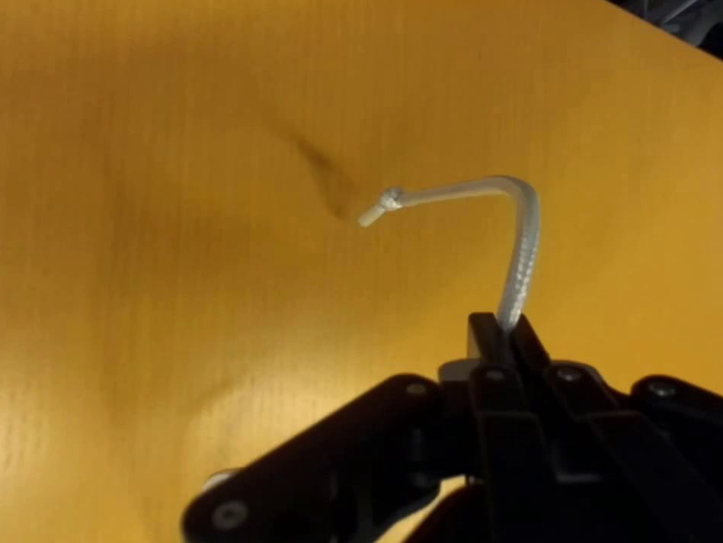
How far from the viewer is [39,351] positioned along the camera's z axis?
24.7 centimetres

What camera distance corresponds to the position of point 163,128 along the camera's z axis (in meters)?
0.267

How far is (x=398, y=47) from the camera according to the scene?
31.6 centimetres

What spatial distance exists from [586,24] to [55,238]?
346mm

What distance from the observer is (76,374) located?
252 mm

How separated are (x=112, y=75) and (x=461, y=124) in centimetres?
18.6

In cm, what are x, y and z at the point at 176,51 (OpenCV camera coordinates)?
(-8.7, -10.4, 27.0)

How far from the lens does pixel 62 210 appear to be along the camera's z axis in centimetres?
25.1

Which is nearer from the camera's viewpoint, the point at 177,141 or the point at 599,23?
the point at 177,141

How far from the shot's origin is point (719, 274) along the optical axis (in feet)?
1.396

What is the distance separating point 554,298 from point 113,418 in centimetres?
26.3

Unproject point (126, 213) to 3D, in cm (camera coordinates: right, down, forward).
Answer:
(-10.6, -2.6, 26.0)

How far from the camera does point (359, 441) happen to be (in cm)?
10.3

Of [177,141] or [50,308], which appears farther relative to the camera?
[177,141]

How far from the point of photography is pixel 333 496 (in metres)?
0.096

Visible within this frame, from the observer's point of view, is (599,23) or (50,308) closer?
(50,308)

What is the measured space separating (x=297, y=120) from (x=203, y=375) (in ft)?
0.448
